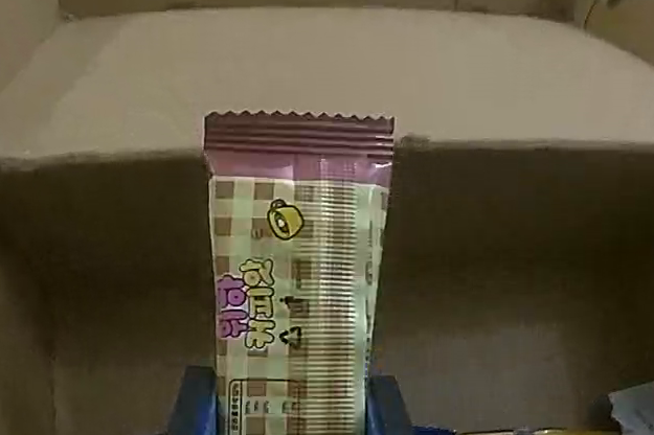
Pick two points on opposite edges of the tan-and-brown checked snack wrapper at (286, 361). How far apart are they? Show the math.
Physical size: about 2.8 cm
Endpoints: (216, 361), (368, 361)
Size in the image = 368 - 216 = 152 px
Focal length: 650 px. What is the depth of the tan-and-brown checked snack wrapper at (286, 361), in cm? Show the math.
Depth = focal length * physical size / size in the image = 650 * 2.8 / 152 = 12.0 cm
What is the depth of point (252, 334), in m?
0.115
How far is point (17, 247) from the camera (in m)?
0.195
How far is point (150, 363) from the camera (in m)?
0.241
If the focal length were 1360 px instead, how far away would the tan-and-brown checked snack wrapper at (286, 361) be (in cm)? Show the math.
Depth = focal length * physical size / size in the image = 1360 * 2.8 / 152 = 25.1 cm
